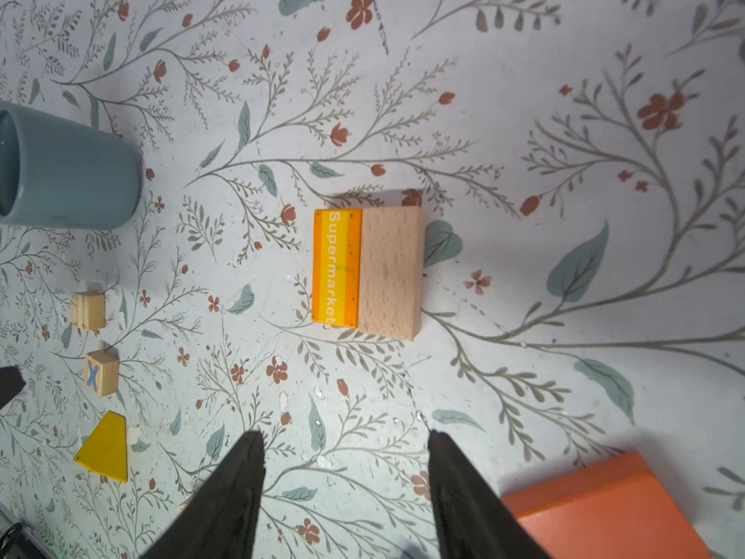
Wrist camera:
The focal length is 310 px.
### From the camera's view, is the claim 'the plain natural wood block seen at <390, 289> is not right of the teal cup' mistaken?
yes

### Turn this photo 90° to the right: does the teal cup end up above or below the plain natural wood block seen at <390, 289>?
above

